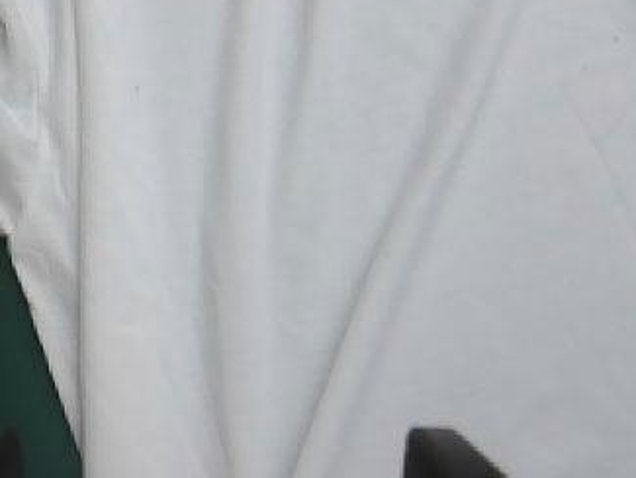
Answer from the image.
Point (255, 38) is less than 30 centimetres from camera, true? True or false?
False.
Which has more distance from the camera: point (376, 59) or point (49, 234)?
That's point (376, 59).
Next, the distance between point (417, 249) and point (255, 38).
Roughly 11.7 centimetres.
Guess how far point (337, 187) is from the lens.
42.1 centimetres, roughly.
Which is further off, point (417, 249) or point (453, 461)?
Point (417, 249) is the more distant one.
Along the viewing direction, how far away is point (65, 455)?
Estimated at 36.8 centimetres.
